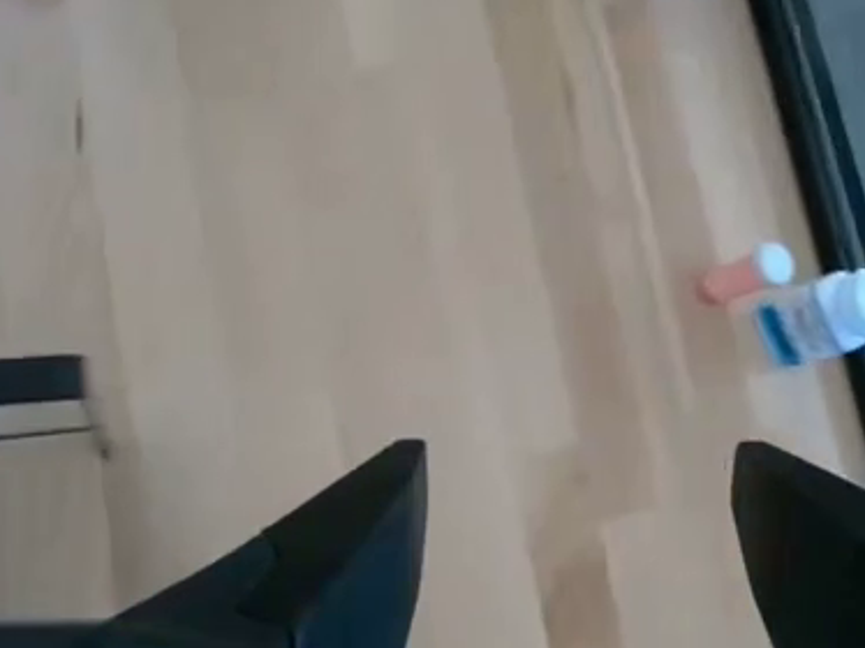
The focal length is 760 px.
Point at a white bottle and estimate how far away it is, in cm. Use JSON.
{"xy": [819, 318], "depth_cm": 48.2}
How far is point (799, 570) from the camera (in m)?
0.087
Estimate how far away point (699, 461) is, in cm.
48.3
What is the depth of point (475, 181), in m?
0.452
